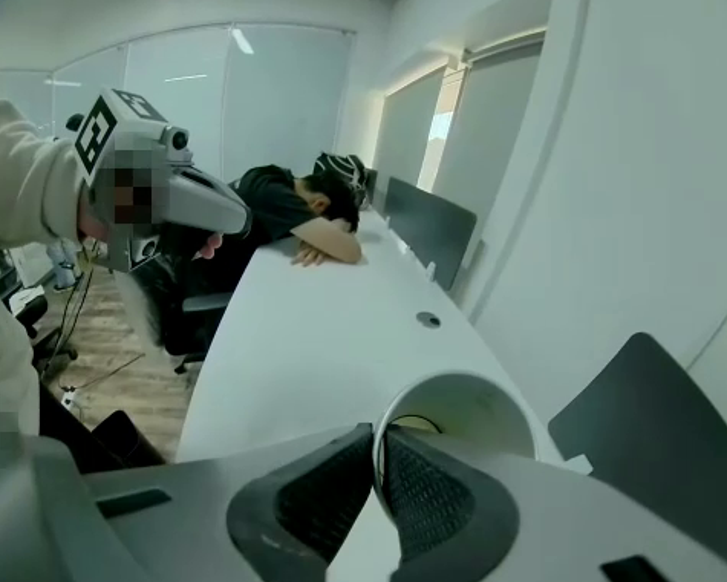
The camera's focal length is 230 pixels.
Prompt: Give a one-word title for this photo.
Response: Office

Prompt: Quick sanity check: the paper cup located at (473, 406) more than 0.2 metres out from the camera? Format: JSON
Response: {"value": false}

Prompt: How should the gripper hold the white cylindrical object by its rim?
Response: Pinch the rim gently between the jaws so the wall doesn't get crushed or slip.

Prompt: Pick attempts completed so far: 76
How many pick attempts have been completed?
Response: 76 pick attempts

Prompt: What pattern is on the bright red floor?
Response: The floor isn't red; it's brownish wood-look.

